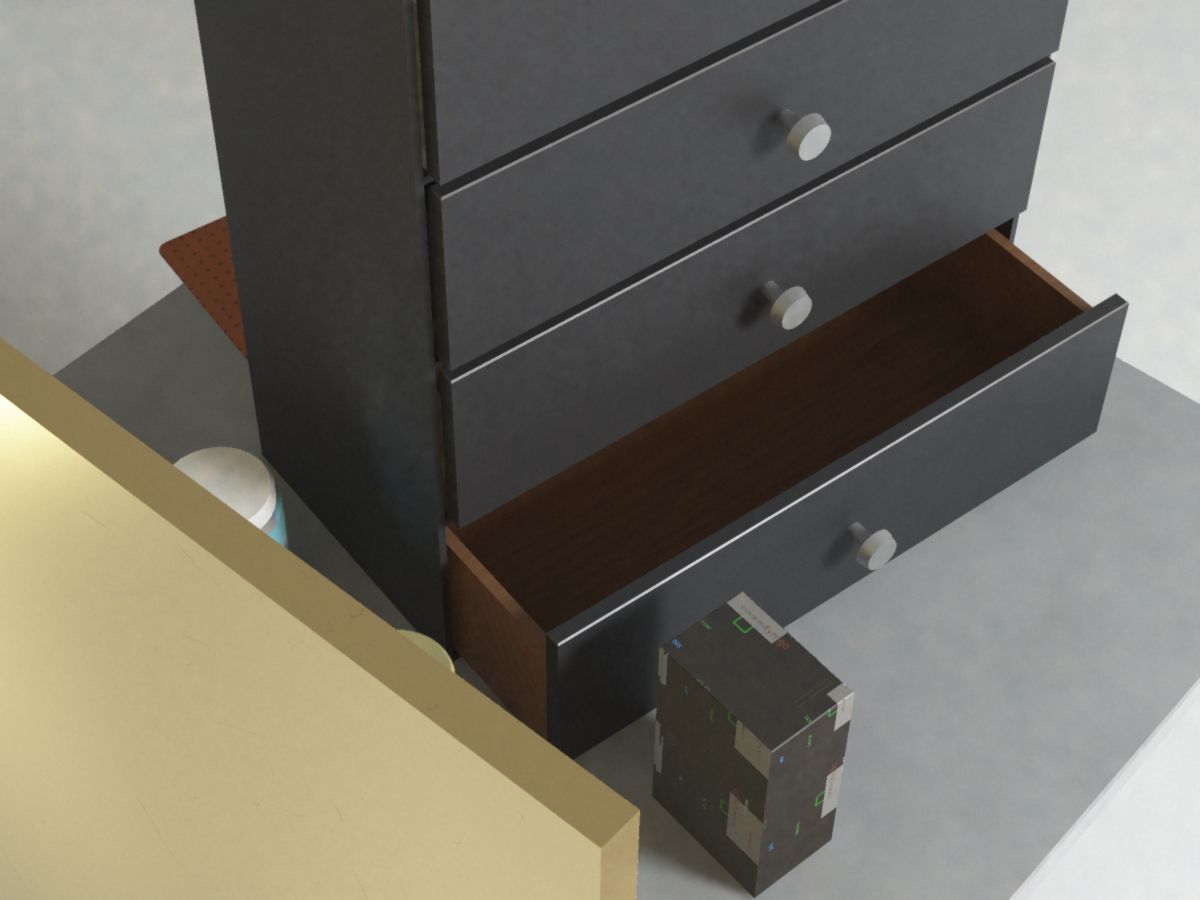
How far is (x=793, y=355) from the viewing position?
1.674 m

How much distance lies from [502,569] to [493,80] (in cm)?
46.7

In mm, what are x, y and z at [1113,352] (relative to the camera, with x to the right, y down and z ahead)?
(347, -66, 1566)

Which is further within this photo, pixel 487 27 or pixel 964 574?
pixel 964 574

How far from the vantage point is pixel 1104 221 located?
8.927 ft

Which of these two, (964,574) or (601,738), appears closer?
(601,738)

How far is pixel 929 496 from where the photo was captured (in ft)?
5.009

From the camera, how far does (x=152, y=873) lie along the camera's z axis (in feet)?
3.748

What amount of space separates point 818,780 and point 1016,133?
453 millimetres

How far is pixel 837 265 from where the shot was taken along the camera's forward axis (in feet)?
4.822

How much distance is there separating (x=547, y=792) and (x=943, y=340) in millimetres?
960

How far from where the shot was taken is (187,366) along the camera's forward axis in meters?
1.672

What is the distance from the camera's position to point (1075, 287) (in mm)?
2647

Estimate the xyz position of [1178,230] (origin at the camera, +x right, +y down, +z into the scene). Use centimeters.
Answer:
(67.6, -25.7, 271.2)

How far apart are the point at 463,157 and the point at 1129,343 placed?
1558mm

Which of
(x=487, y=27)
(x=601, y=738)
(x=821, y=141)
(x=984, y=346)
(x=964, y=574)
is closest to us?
(x=487, y=27)

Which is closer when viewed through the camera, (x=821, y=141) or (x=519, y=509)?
(x=821, y=141)

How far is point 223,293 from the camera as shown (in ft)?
5.647

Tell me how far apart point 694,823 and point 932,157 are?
44.1 cm

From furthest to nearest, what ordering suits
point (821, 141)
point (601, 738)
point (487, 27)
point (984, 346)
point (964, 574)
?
point (984, 346), point (964, 574), point (601, 738), point (821, 141), point (487, 27)

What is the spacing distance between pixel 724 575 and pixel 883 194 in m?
0.260

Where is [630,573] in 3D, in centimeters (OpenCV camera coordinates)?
(2.0, 8.2, 154.0)

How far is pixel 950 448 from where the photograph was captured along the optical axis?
4.928 feet
